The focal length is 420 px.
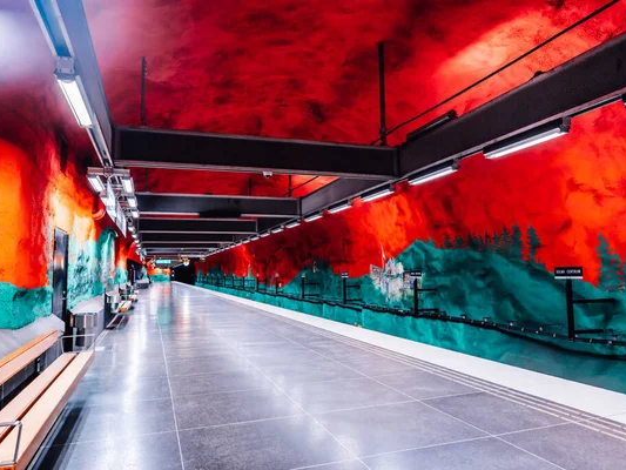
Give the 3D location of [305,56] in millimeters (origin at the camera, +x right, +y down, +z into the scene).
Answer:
(-116, -2901, 6792)

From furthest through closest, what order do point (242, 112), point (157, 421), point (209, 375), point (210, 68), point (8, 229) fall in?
point (242, 112), point (210, 68), point (209, 375), point (8, 229), point (157, 421)

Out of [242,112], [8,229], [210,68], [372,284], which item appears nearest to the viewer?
[8,229]

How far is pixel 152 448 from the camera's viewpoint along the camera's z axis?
3335 mm

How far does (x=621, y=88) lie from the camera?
3.40 metres

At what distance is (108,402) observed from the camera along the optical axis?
14.7 ft

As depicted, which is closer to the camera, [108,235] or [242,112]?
[242,112]

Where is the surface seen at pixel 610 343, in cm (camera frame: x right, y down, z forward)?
(396, 145, 561)

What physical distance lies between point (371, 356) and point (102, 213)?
28.4 ft

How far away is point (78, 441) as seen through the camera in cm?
344

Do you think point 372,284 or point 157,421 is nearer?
point 157,421

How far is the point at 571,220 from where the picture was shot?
21.1 feet

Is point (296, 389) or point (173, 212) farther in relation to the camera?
point (173, 212)

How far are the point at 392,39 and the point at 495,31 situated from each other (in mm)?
1368

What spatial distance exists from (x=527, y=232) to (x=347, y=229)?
7.50 m

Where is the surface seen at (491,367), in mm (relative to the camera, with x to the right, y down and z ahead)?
(2565, 1899, 6026)

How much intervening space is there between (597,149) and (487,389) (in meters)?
3.60

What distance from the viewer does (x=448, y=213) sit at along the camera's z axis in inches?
368

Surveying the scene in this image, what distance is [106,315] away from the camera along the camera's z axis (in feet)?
38.0

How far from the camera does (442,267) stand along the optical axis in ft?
32.2

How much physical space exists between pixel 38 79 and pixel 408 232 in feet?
28.0

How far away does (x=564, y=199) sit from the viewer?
21.3ft

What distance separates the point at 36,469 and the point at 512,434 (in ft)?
12.3
